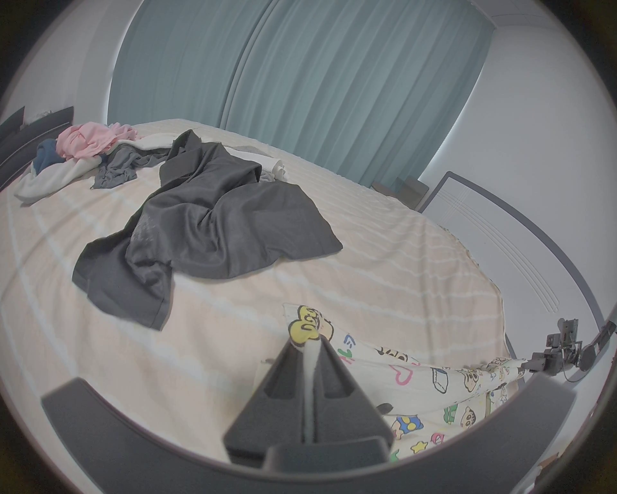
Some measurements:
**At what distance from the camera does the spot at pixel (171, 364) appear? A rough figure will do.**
4 in

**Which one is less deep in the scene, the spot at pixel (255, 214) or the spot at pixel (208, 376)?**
the spot at pixel (208, 376)

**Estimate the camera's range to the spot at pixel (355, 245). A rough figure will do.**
16 in

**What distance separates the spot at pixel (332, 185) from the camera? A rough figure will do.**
30 in

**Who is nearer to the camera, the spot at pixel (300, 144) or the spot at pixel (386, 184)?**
the spot at pixel (300, 144)

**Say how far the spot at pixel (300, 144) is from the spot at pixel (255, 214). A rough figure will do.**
47 in

